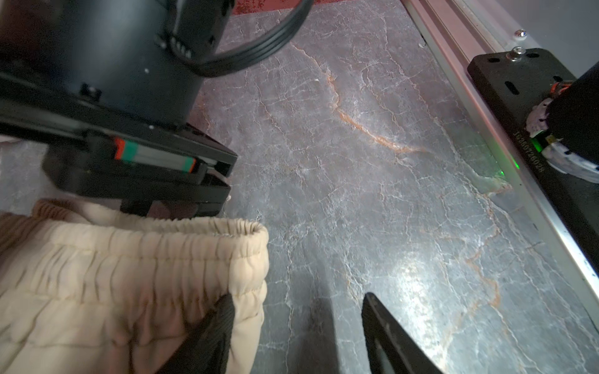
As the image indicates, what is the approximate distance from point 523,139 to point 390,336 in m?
0.183

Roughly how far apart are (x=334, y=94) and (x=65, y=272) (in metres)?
0.214

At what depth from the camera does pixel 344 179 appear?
16.3cm

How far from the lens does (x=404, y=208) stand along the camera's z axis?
149mm

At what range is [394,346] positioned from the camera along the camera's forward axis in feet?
0.213

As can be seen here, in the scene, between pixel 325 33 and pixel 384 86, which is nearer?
pixel 384 86

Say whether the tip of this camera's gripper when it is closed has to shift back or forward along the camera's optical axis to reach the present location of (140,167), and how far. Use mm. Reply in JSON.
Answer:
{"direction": "back", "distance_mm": 20}

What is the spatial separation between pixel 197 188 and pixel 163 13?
6.2cm

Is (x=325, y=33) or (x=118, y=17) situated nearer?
(x=118, y=17)

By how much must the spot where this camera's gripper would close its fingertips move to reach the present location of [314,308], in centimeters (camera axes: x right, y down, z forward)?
(1.1, 1.8, 3.2)

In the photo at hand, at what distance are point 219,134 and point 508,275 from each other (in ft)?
0.750

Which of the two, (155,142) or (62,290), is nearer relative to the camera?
(155,142)

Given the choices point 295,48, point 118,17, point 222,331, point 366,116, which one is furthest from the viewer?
point 295,48

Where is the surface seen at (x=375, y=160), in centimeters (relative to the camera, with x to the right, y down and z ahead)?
(6.2, -1.9, 16.9)

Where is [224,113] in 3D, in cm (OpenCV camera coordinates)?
(-7.0, -6.5, 20.2)

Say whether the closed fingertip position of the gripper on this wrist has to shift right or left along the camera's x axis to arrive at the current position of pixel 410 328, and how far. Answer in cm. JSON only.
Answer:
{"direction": "right", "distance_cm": 6.5}

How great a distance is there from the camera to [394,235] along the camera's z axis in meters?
0.141

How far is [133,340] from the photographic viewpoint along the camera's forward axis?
0.340 feet

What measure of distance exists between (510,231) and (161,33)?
21.0 cm

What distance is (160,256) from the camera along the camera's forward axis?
0.103 meters

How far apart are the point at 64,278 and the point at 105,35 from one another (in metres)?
0.102

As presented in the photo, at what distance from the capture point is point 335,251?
5.49 inches

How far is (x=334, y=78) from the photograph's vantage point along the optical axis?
214mm

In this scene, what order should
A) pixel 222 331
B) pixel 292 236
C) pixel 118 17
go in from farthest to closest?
pixel 292 236 > pixel 222 331 > pixel 118 17

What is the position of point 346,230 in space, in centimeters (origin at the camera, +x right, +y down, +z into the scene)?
(3.4, 2.9, 14.5)

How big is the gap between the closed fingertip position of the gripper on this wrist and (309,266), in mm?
43

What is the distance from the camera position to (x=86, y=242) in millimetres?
100
